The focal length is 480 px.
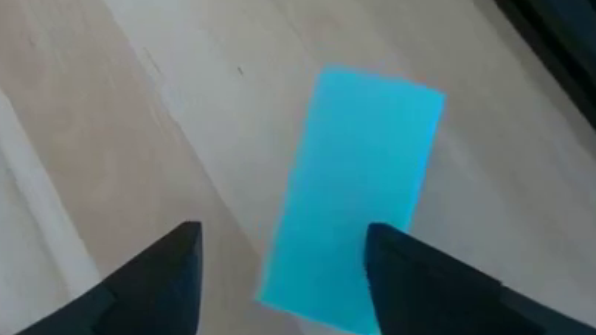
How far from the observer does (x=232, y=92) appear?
0.499 feet

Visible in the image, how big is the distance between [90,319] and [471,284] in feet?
0.191

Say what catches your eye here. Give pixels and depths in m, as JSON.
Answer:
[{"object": "mint-teal block", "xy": [351, 197], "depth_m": 0.127}]

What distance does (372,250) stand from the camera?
0.348ft

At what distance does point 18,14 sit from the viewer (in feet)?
0.522

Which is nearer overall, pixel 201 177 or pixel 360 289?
pixel 360 289

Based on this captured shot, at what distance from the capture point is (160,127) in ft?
0.498

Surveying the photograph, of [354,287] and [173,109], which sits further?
[173,109]

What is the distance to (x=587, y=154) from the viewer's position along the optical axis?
145 millimetres

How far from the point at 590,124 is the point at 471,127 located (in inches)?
1.25

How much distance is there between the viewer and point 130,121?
6.01 inches

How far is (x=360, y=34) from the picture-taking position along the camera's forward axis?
15.2 cm

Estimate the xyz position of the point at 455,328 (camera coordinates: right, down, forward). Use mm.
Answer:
(23, 24, 75)

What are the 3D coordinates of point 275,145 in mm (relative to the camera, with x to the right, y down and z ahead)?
(-8, -7, 149)

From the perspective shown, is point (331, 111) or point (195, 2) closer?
point (331, 111)

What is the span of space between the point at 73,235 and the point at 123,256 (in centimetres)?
1.9

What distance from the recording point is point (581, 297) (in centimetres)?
14.1

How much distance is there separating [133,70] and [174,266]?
95 millimetres
